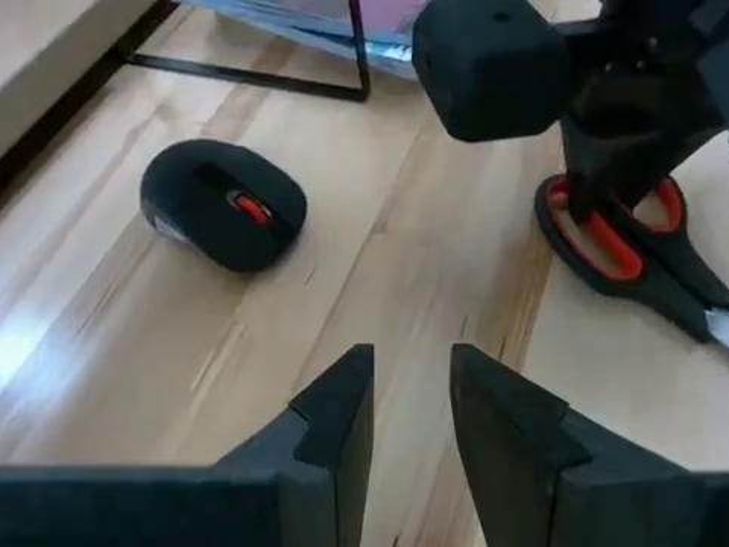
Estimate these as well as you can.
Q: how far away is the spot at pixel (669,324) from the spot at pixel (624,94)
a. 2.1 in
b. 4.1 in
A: b
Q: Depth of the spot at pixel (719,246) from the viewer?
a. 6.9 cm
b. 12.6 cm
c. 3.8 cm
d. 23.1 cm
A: d
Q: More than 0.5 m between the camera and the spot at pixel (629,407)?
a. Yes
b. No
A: b
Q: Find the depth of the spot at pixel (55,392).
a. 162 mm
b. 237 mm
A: b
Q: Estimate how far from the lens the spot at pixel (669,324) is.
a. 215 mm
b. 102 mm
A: a
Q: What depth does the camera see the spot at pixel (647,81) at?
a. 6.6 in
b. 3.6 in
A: a
